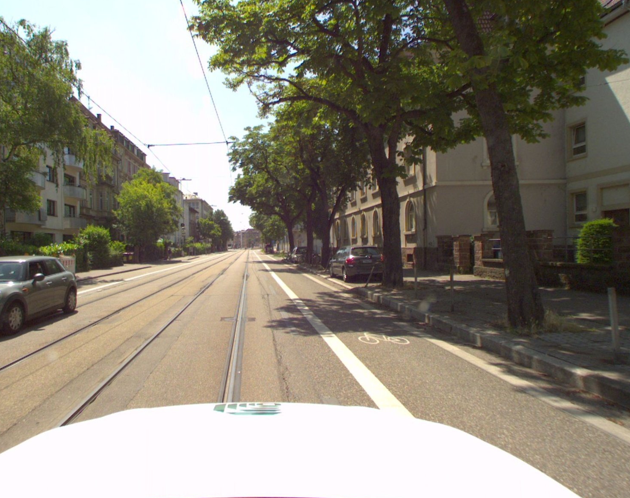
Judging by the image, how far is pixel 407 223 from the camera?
24.2 m

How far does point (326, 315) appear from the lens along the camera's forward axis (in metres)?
9.20

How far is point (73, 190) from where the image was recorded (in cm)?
3487

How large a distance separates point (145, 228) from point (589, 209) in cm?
3739

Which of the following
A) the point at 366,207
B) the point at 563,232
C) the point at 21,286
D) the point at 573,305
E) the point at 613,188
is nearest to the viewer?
the point at 21,286

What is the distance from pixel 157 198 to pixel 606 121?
3892 cm

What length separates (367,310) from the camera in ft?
33.5

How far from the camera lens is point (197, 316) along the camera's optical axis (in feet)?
28.7

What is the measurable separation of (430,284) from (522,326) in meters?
6.46

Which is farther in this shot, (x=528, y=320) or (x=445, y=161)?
(x=445, y=161)

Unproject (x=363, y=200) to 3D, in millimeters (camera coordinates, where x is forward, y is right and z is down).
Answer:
(32616, 3338, -3638)

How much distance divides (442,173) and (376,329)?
14.3 m

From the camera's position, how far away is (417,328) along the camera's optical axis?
26.8 ft

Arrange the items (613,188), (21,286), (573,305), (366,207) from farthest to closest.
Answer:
(366,207)
(613,188)
(573,305)
(21,286)

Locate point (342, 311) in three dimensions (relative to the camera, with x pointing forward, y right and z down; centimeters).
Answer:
(1001, 55, 144)

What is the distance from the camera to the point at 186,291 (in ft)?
45.3

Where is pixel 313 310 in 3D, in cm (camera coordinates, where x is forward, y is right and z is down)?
(989, -13, 143)

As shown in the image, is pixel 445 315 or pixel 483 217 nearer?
pixel 445 315

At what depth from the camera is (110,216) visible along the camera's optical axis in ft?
141

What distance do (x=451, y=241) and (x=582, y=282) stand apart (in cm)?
799

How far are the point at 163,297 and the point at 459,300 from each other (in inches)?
317

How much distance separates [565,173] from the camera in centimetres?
2144
